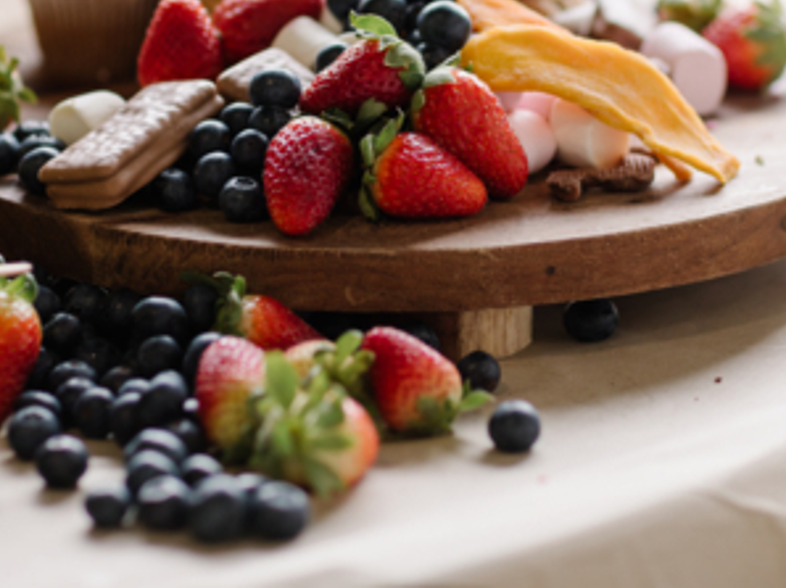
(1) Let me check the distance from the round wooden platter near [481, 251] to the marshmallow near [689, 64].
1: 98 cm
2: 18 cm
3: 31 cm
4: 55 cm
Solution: 2: 18 cm
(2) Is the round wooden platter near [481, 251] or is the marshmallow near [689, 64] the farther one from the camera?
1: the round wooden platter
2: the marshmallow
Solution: 2: the marshmallow
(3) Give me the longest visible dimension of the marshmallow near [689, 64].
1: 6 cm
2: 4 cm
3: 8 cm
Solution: 2: 4 cm
